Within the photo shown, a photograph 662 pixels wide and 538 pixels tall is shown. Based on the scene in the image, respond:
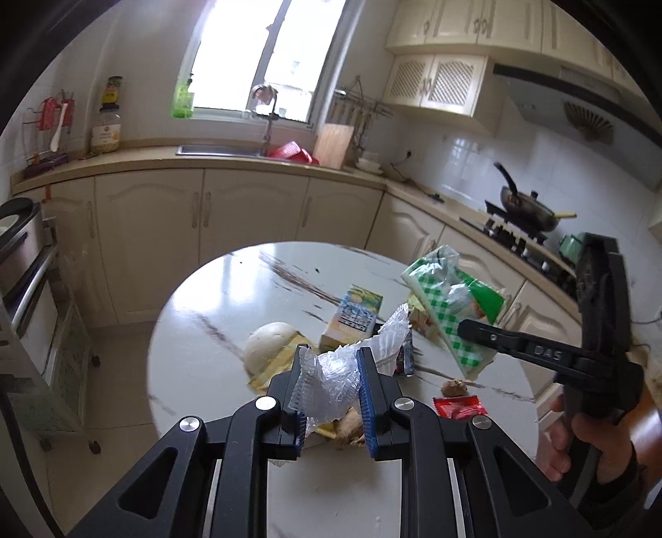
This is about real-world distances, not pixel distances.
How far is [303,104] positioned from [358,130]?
0.399m

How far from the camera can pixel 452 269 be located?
0.228 meters

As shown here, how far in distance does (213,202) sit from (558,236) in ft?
4.893

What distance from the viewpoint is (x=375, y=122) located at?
4.946 ft

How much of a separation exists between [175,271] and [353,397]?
93.8 centimetres

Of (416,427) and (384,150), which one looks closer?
(416,427)

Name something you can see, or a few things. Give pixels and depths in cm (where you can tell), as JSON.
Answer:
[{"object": "crumpled clear plastic wrap", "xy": [335, 380]}, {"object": "drink carton", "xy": [351, 316], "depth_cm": 30.7}, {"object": "round marble table", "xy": [215, 314], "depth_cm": 29.0}, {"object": "red wrapper", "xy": [459, 405], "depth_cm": 26.9}, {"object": "white bun", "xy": [269, 343]}]

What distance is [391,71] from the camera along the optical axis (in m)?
1.308

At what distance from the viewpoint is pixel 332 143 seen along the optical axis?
1.176 meters

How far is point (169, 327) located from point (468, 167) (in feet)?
5.479

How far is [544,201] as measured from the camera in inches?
39.47

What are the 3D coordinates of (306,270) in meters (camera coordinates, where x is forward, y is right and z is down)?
(0.434, -0.048, -0.031)

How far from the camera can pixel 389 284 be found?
1.570ft

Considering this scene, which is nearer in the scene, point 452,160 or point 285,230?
point 285,230

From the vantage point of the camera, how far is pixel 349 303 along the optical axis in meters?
0.326

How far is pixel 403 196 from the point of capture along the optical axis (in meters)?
1.117

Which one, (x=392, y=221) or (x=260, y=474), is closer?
(x=260, y=474)

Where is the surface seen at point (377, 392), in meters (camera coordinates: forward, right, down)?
(0.090, 0.015, 0.037)
